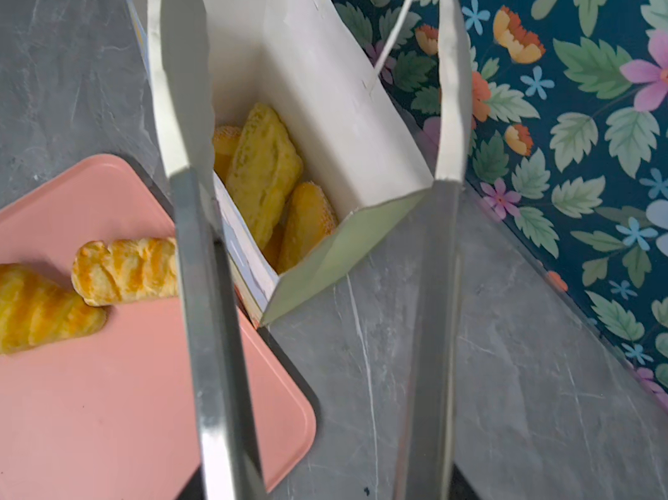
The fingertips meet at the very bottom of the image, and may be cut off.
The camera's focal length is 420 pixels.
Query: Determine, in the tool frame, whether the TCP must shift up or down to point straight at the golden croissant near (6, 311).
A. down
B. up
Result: A
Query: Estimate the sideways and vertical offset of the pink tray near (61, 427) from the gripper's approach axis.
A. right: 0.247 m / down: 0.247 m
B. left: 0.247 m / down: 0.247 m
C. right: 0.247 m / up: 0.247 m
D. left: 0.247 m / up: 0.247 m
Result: B
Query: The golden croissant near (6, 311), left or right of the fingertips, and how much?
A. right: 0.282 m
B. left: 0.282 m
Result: B
